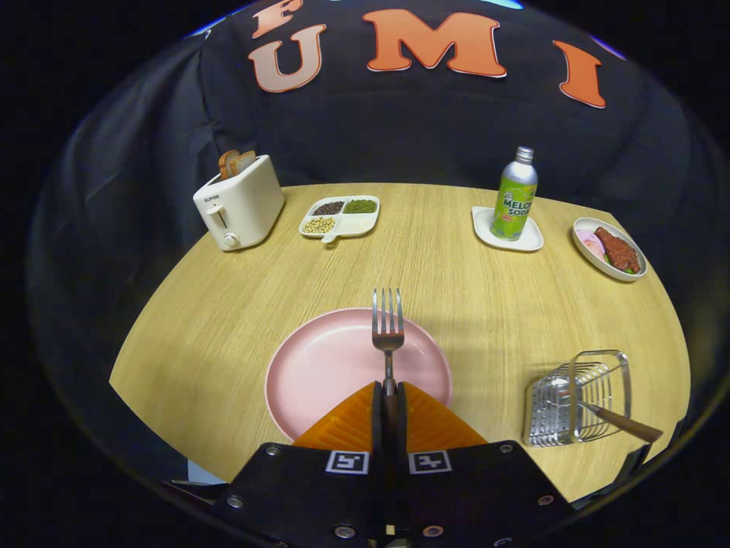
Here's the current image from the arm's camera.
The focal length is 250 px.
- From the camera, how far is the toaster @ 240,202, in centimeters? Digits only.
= 40.7
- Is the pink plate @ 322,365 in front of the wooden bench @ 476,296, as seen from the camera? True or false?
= true
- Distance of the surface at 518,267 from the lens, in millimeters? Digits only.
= 352
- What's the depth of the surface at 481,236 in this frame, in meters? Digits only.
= 0.412
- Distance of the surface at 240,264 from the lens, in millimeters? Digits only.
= 454
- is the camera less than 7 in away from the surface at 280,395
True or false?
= false
